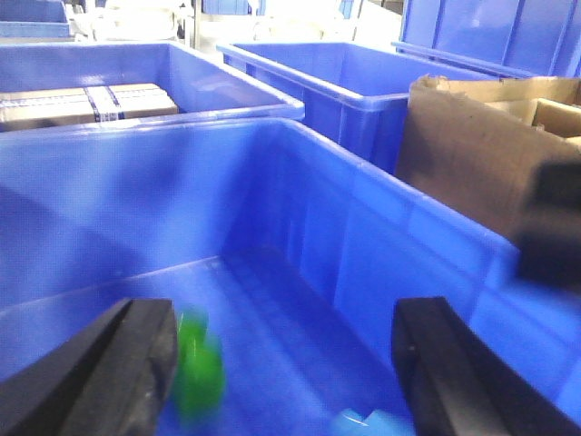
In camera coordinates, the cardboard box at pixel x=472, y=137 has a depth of 0.493 m.
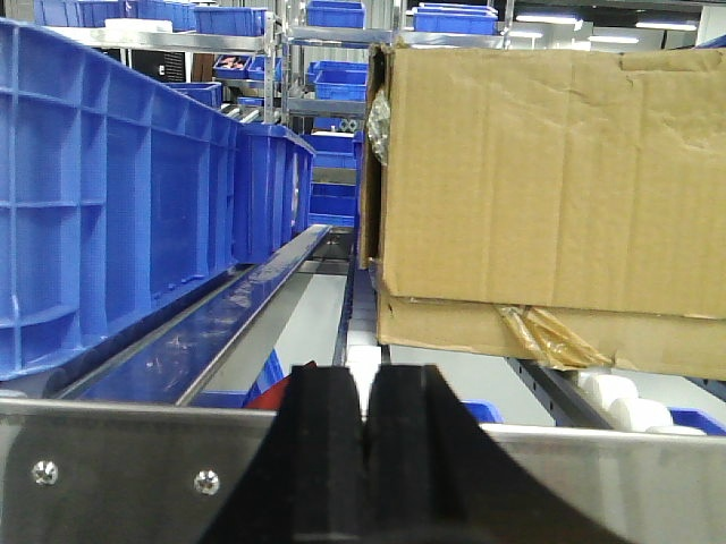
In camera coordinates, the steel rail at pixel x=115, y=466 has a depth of 0.188 m.
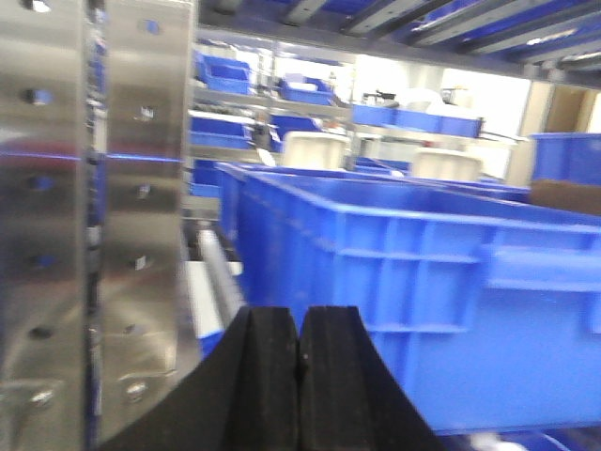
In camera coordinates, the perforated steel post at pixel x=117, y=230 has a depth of 0.269 m.
